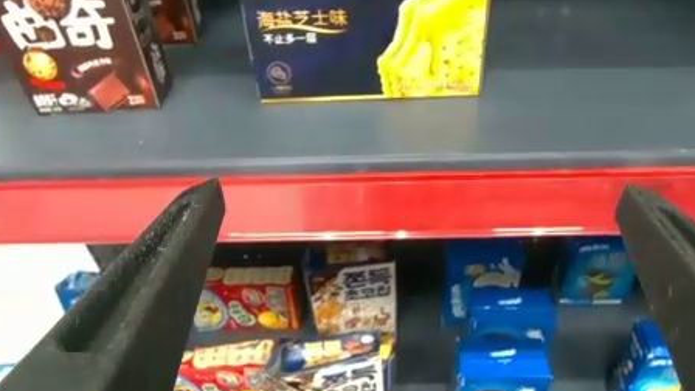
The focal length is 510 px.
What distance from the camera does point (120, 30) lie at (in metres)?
0.341

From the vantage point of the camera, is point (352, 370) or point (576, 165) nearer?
point (576, 165)

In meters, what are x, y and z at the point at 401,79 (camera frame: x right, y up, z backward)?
(0.037, 0.079, -0.356)

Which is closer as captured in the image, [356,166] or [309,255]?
[356,166]

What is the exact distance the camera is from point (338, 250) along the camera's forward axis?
0.581m

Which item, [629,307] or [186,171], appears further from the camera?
[629,307]

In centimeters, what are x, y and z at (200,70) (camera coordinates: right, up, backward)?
(-11.4, 9.7, -41.7)

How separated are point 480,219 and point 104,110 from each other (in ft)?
0.881

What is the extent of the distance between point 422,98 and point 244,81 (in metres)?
0.136

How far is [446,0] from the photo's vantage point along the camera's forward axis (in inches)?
12.68

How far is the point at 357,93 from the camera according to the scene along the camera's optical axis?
1.189 ft

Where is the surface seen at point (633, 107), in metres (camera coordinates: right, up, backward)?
(0.198, 0.061, -0.348)

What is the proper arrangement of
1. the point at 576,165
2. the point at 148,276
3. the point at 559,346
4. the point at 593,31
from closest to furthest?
the point at 148,276 < the point at 576,165 < the point at 593,31 < the point at 559,346

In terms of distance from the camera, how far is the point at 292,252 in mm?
644

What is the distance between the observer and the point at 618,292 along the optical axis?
0.682 m

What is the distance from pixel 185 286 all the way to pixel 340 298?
19.42 inches

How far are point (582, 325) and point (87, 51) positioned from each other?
24.73 inches

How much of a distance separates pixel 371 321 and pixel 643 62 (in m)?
0.389

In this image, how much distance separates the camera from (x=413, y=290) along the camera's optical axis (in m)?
0.713

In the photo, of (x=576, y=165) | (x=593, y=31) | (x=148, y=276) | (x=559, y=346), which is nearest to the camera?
(x=148, y=276)

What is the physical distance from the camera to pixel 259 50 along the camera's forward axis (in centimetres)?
34.5

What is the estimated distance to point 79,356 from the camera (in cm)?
7.6

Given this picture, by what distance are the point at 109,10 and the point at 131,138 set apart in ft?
0.258
